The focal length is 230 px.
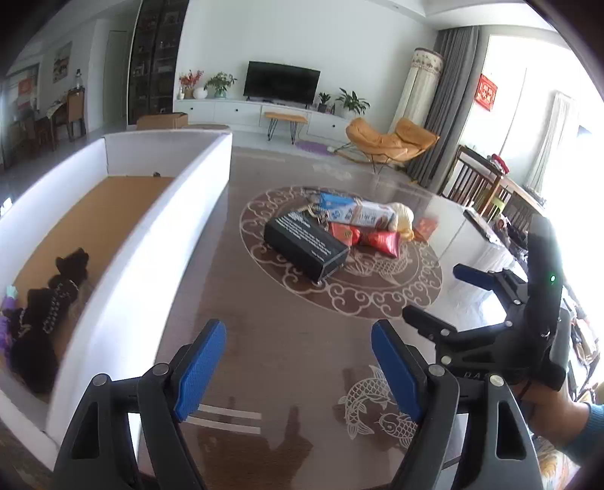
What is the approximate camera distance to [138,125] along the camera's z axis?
2.037 meters

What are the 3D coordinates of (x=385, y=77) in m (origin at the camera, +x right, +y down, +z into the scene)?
(1.142, -2.336, 2.102)

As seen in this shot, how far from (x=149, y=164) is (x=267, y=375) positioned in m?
0.441

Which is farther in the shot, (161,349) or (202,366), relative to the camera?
(161,349)

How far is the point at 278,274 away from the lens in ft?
0.935

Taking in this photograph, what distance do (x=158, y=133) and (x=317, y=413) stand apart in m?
0.499

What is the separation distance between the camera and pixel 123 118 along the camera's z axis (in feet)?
7.305

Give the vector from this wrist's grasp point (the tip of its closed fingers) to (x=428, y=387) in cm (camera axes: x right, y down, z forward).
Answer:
(4.7, 1.0, -6.7)

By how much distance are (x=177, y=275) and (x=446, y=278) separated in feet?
1.368

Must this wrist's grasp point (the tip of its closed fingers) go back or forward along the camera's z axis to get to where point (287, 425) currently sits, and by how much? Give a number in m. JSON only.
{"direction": "forward", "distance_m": 0.031}

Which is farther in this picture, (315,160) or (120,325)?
(315,160)

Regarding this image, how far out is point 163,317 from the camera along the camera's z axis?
20.0cm

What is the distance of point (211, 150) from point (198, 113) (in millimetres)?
2864

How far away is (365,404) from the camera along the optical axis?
18.5cm

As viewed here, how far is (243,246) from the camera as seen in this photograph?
1.014 feet

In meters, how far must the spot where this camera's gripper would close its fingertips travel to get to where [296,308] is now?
0.125

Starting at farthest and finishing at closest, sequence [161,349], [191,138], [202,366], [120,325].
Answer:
1. [191,138]
2. [161,349]
3. [120,325]
4. [202,366]

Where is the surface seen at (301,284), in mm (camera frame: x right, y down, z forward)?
(6, 28, 281)

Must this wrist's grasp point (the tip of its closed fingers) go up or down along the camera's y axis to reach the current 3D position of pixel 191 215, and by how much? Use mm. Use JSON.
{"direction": "up", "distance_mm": 89}

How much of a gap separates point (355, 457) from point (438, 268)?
0.344m

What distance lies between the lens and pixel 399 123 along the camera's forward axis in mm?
2084

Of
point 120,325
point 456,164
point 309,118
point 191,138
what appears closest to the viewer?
point 120,325

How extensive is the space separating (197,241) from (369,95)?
10.107 feet

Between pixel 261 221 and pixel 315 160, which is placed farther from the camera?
pixel 315 160

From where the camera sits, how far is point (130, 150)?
34.9 centimetres

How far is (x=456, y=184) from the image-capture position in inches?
76.57

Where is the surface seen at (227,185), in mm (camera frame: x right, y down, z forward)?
(-132, -147, 422)
